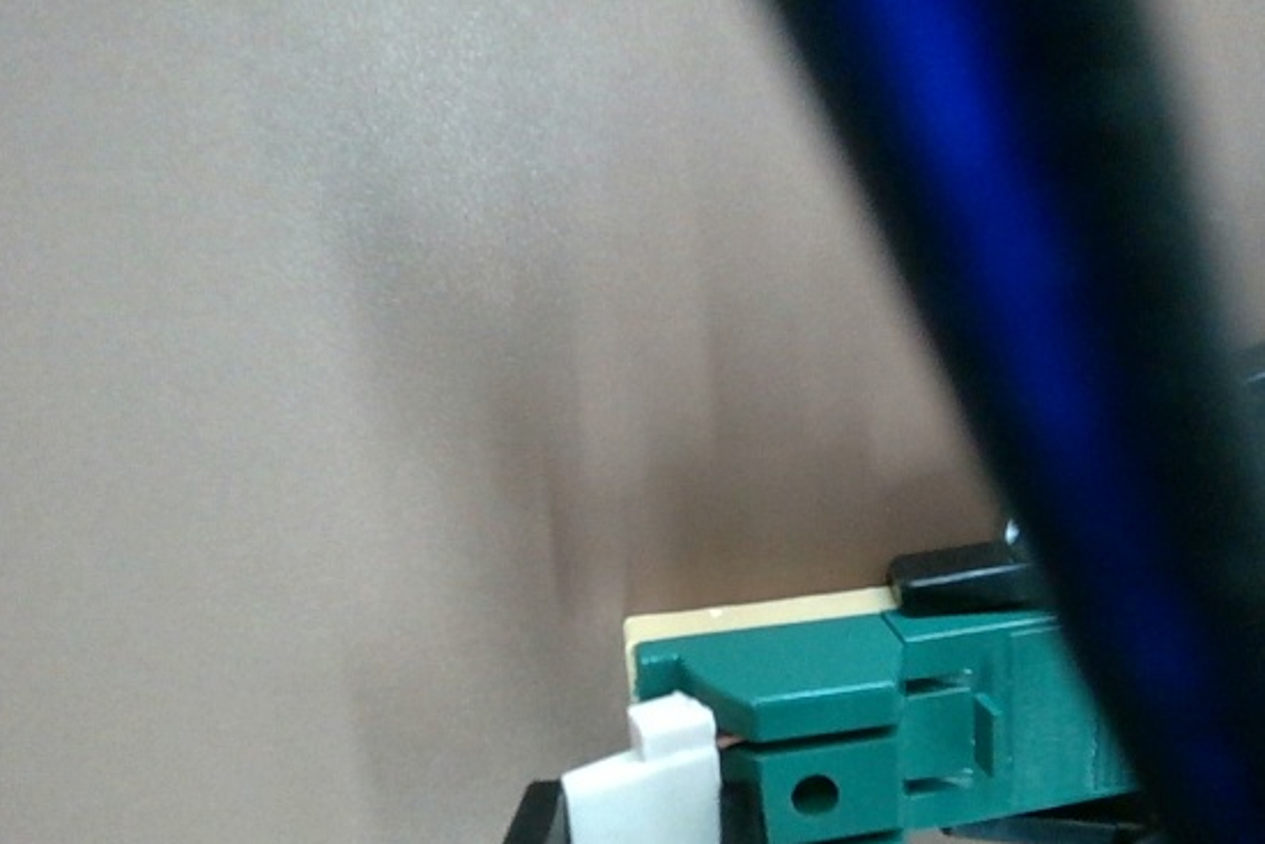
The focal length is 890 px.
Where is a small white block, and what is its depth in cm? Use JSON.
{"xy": [645, 824], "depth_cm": 15.4}
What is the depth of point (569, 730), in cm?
19.9
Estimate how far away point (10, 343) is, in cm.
16.8
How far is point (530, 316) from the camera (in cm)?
17.8
